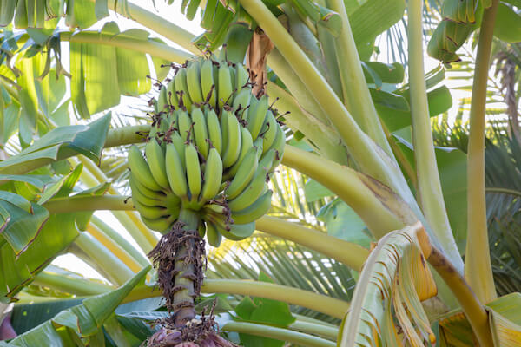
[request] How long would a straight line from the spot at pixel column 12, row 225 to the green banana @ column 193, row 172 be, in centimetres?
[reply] About 54.7 cm.
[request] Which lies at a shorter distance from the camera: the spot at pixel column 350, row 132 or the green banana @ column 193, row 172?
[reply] The green banana @ column 193, row 172.
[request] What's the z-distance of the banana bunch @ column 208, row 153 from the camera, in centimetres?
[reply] About 192.6 cm.
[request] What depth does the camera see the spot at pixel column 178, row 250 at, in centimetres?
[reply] About 177.9 cm.
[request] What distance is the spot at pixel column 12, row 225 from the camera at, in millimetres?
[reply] About 2005 mm.
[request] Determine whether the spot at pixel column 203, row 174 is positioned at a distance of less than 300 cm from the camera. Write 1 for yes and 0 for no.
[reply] 1
